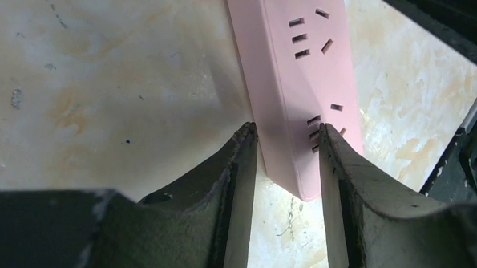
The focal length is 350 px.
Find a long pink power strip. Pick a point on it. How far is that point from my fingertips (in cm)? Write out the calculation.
Where the fingertips would meet: at (287, 132), depth ≈ 14.9 cm
Long pink power strip: at (287, 10), depth ≈ 13.1 cm
Ahead = object depth − fingertip depth = 13.1 − 14.9 = -1.8 cm
Right of the fingertips ≈ 0.0 cm
Down from the fingertips ≈ -4.8 cm
Straight-line distance = √(ahead² + right² + down²) = √((-1.8)² + 0.0² + (-4.8)²) = 5.1 cm
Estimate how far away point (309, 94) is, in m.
0.14
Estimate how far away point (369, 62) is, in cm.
21.1
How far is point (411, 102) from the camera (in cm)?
24.7
